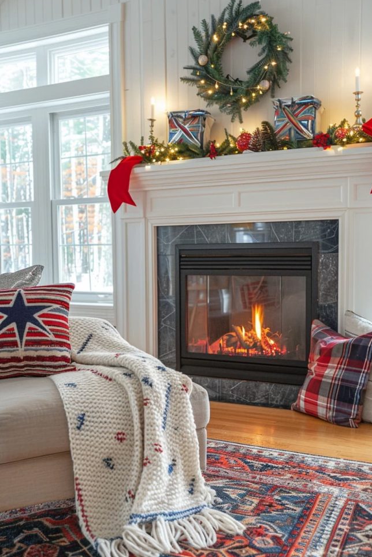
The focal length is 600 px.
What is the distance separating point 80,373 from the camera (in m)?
2.22

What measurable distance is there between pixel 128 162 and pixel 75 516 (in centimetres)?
232

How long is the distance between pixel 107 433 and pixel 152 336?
6.55 feet

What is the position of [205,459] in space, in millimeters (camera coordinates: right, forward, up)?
(74, 2292, -691)

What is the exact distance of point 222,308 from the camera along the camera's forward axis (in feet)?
12.5

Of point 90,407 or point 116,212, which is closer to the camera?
point 90,407

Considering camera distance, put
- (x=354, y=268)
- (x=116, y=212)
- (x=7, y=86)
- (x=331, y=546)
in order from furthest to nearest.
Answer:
(x=7, y=86) → (x=116, y=212) → (x=354, y=268) → (x=331, y=546)

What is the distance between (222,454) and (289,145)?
1.79 m

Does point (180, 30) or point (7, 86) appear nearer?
point (180, 30)

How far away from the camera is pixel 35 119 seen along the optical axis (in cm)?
461

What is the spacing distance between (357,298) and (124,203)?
162 cm

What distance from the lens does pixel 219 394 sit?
12.4 ft

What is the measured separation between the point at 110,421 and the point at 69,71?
330 cm

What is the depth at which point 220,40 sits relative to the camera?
12.1 ft

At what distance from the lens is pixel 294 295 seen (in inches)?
141

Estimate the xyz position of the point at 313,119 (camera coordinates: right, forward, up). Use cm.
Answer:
(72, 339, 90)

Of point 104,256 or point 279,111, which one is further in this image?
point 104,256

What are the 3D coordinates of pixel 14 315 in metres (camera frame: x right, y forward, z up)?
(-0.67, 2.35, -0.14)

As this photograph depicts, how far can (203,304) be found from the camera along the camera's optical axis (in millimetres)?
3872

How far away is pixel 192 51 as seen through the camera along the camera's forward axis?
3769 millimetres

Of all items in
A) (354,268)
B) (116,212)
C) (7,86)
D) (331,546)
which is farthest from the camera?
(7,86)

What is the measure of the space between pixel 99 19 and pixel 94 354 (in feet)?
9.04

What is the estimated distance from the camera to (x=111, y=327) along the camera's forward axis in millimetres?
2688
